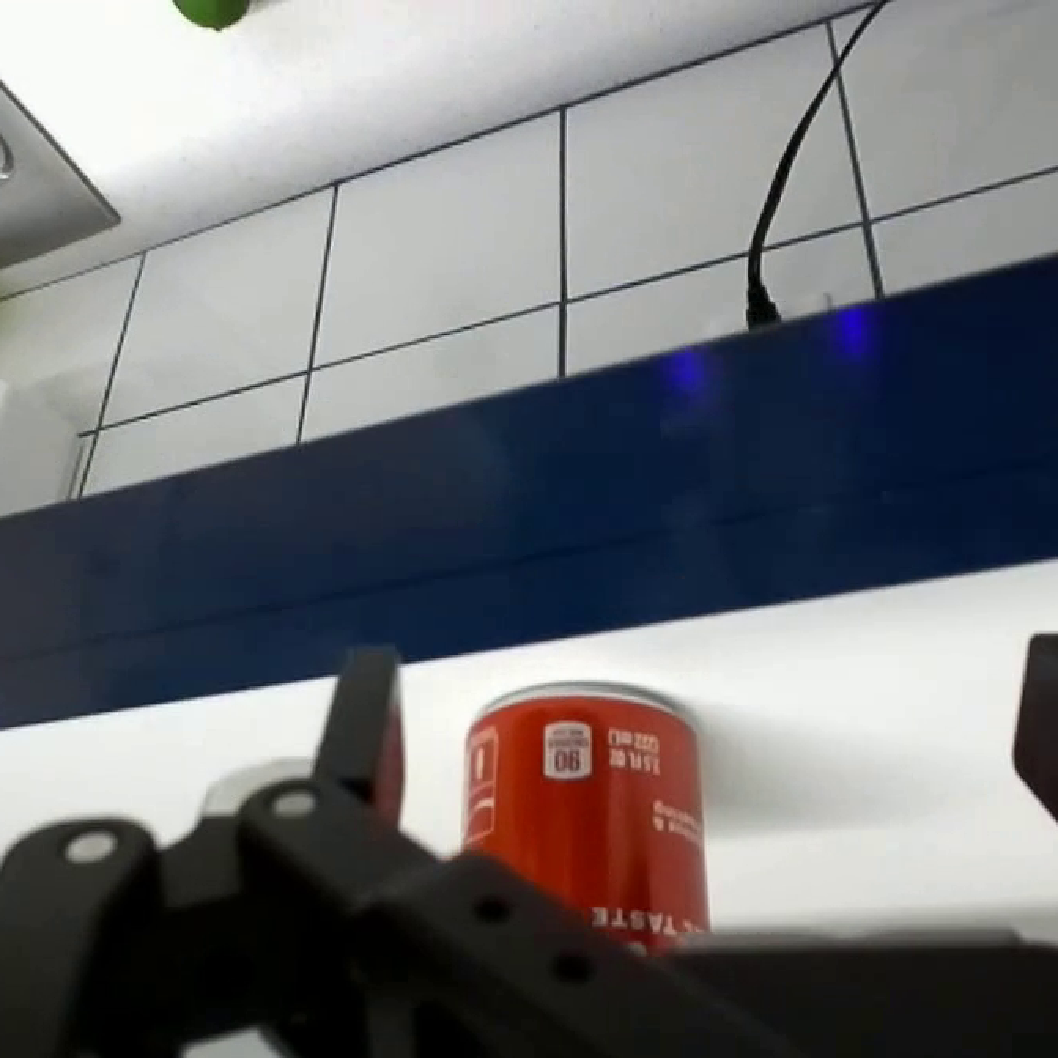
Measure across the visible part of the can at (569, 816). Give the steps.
Actual size ≈ 5.4 cm
Edges: (463, 816), (702, 816)
Apparent size = 702 - 463 = 239 px
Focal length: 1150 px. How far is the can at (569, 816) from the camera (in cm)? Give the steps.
Distance = focal length · actual size / apparent size = 1150 · 5.4 / 239 = 26.0 cm
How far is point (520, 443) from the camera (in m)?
0.284
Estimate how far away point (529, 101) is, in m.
0.897
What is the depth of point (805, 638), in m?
0.244
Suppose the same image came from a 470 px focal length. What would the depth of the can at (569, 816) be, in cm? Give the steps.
Distance = focal length · actual size / apparent size = 470 · 5.4 / 239 = 10.6 cm
